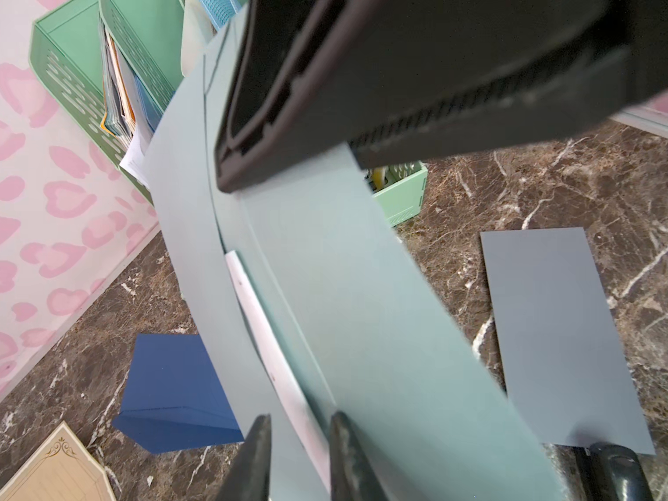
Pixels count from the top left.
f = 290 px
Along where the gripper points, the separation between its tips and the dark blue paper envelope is 0.211m.
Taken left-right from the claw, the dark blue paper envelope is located 0.169m to the left.
